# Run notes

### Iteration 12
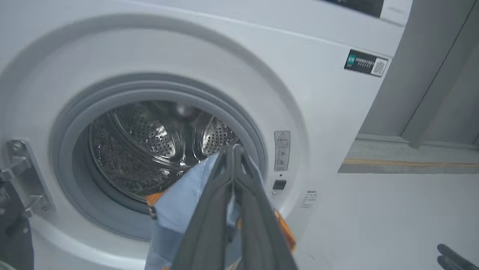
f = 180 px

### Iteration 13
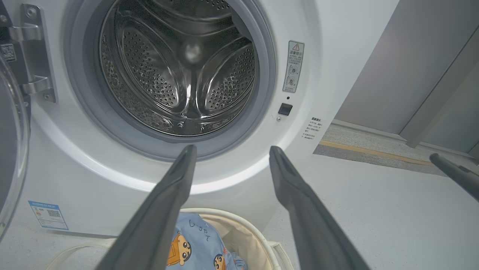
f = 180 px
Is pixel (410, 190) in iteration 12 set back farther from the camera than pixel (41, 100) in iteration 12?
Yes


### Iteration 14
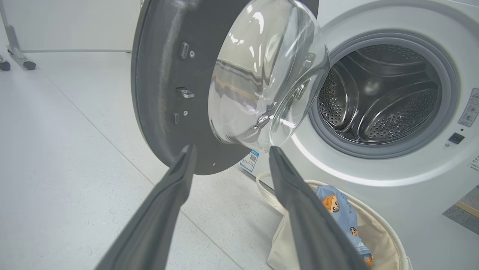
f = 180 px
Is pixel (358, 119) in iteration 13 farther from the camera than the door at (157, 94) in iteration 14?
Yes


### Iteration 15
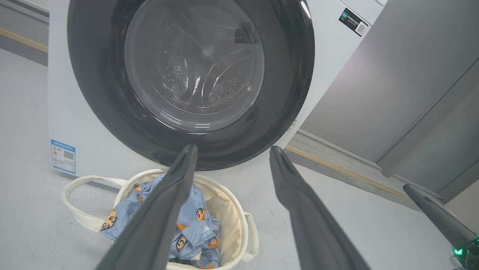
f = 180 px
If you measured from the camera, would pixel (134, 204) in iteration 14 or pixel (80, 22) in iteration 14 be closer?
Pixel (134, 204) in iteration 14


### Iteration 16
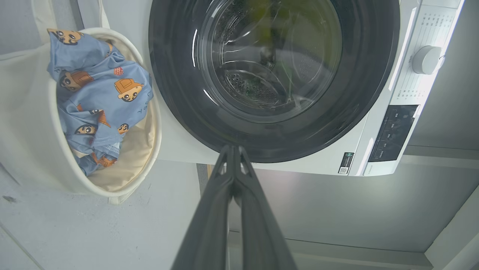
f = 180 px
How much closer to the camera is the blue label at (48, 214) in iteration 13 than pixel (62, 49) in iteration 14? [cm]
104.3 cm

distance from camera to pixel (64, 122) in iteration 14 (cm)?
Around 89.5 cm


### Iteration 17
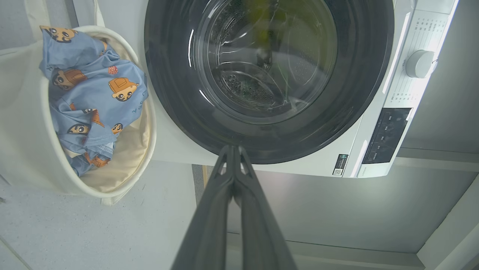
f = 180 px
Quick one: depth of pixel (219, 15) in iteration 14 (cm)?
Around 21.1 cm

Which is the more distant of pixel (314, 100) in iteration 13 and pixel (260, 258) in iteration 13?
Pixel (260, 258) in iteration 13

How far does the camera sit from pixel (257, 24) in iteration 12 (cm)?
Around 19.3 cm

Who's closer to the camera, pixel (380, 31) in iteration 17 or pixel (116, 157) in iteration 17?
Pixel (380, 31) in iteration 17

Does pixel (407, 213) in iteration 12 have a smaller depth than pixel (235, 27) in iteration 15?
No

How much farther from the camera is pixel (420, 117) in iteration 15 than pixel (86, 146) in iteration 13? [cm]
116.5 cm

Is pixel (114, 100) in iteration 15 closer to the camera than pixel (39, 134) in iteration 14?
Yes

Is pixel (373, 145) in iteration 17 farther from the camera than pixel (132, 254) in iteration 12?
Yes

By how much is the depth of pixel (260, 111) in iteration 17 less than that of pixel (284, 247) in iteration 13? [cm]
16.0 cm

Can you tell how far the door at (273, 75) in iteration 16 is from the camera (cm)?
Around 43.7 cm

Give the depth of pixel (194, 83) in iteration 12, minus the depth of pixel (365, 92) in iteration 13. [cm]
-115.5 cm

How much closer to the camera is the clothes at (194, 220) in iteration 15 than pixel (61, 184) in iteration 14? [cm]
20.1 cm

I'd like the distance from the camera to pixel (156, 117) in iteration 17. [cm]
Around 50.9 cm

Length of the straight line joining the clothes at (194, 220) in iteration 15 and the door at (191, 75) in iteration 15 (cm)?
Around 34.5 cm

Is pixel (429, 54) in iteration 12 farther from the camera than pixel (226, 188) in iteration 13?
Yes

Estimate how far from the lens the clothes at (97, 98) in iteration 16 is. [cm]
Around 31.3 cm

